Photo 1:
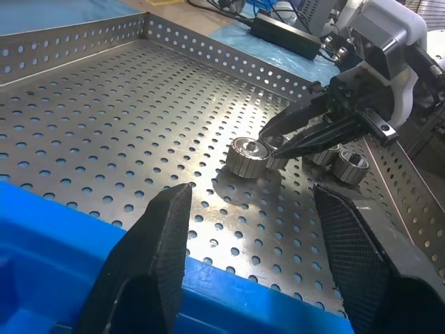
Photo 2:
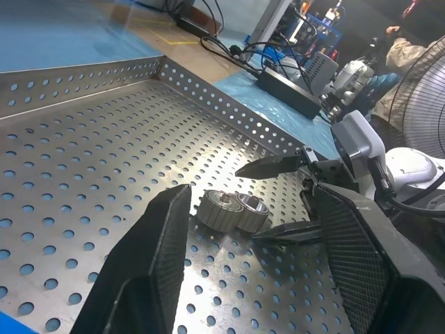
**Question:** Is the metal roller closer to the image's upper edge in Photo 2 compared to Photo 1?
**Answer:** no

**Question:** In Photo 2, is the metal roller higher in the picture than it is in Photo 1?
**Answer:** no

